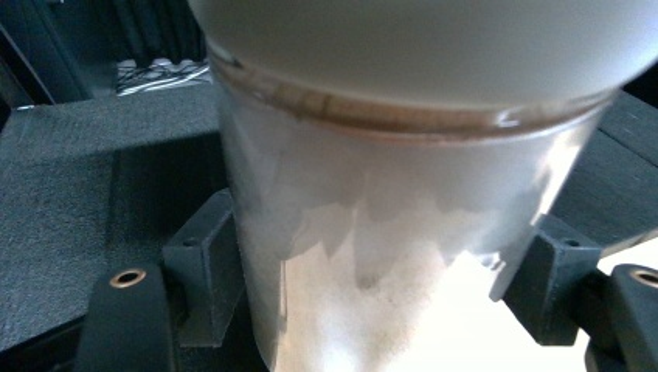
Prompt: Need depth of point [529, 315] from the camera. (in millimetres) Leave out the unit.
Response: 78

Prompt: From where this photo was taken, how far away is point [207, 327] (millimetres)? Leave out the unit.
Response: 75

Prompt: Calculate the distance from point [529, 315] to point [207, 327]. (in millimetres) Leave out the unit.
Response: 74

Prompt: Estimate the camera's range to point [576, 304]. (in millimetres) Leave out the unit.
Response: 72

